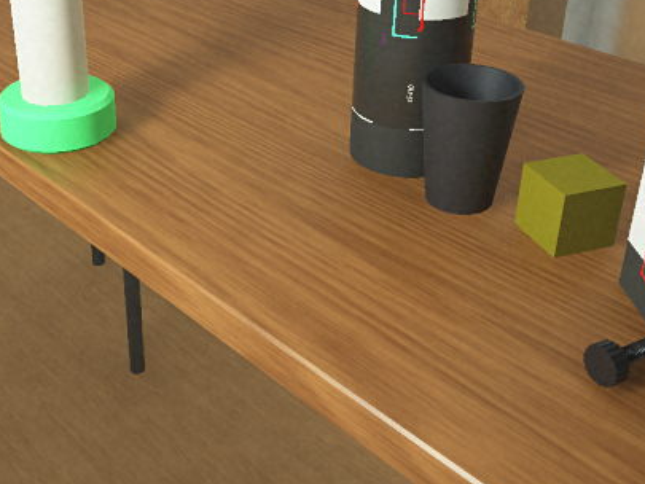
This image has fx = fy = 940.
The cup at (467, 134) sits 63.4 centimetres from the camera.
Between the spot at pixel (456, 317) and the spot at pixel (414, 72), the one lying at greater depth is the spot at pixel (414, 72).
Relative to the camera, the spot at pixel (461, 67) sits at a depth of 67.5 centimetres.
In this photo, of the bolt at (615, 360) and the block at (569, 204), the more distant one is the block.
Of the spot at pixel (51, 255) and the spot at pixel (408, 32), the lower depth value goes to the spot at pixel (408, 32).
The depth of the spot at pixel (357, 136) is 72.7 centimetres.
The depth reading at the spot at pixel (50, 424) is 162.3 centimetres.
